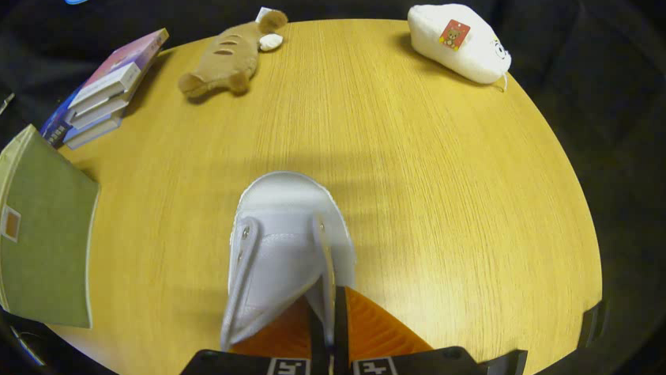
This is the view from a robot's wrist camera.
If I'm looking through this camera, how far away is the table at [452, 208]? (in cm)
25.9cm
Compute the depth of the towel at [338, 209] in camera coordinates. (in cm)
No towel in this image
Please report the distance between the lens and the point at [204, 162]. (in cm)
30.0cm
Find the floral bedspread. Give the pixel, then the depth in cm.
No floral bedspread in this image
